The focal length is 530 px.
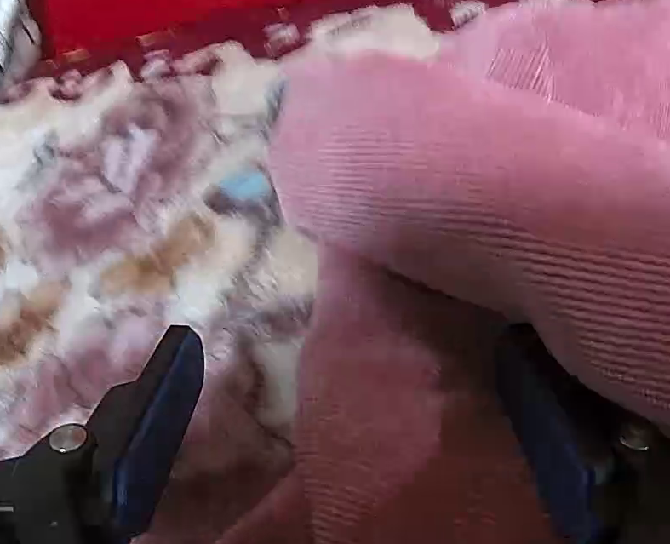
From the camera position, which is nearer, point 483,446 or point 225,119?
point 483,446

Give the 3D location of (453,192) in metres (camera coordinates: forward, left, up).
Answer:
(0.089, -0.021, 0.014)

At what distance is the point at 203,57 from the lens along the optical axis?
12.00 inches

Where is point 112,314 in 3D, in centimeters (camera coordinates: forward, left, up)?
(18.6, 8.5, -1.8)

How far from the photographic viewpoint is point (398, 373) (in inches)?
4.18

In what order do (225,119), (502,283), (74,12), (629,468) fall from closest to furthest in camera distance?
(629,468) < (502,283) < (225,119) < (74,12)

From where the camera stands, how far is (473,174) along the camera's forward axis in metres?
0.087

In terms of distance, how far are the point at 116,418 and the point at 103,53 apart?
0.406 metres

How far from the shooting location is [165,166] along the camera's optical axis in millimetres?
237

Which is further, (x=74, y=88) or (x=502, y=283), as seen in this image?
(x=74, y=88)

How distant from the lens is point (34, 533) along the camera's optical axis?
0.186 feet

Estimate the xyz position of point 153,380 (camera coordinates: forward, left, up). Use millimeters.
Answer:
(96, 35, -22)

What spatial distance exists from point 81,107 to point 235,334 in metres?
0.263

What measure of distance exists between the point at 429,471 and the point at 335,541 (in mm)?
23

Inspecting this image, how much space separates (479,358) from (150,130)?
22.8 centimetres

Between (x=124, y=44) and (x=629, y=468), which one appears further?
(x=124, y=44)

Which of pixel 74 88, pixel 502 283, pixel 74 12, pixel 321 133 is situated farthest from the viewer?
pixel 74 12

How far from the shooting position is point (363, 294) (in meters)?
0.119

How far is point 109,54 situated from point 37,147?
126mm

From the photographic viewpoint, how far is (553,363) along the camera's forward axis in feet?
0.288

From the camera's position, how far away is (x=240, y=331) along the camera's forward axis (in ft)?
0.504

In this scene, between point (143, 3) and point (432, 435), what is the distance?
17.33 inches

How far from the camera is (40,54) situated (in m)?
0.467
